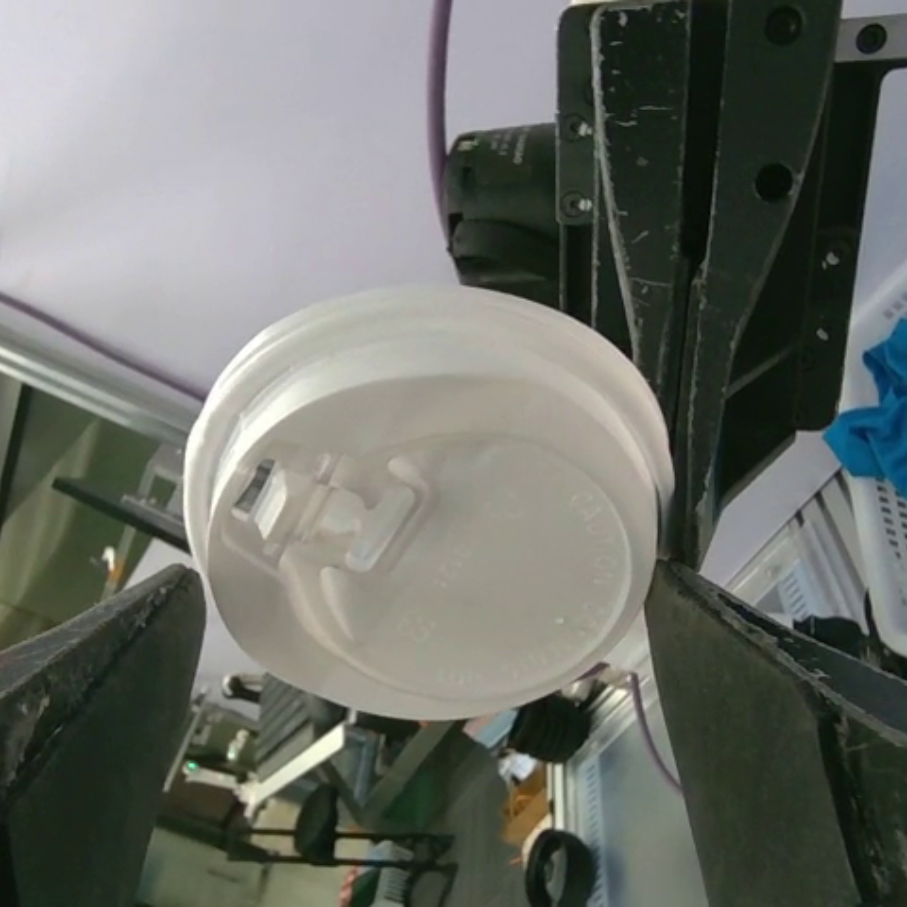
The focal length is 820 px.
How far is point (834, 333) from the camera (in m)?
0.195
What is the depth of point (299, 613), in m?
0.141
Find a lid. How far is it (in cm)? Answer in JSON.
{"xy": [431, 471], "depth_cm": 12.7}
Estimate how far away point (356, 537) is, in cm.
13.3
